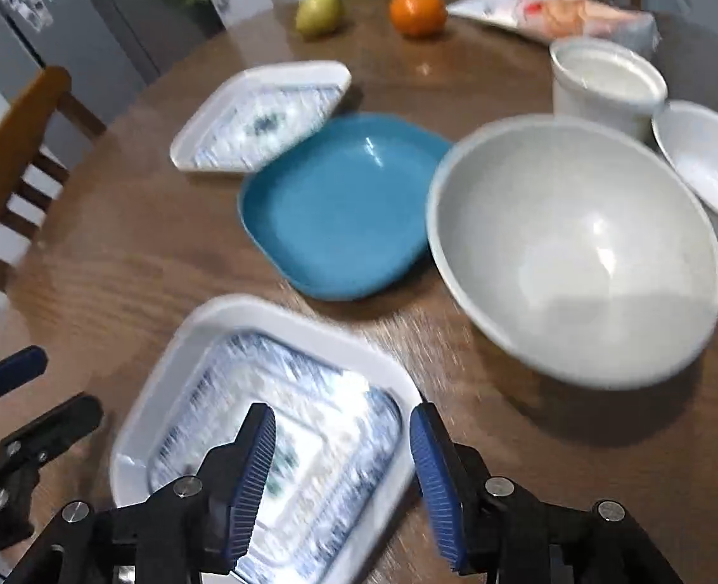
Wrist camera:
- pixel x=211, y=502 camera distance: 7.1 cm
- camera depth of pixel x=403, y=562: 14.5 cm
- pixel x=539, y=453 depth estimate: 15.6 cm
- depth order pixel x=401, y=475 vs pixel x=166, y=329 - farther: pixel x=166, y=329
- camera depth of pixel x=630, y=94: 20.3 cm
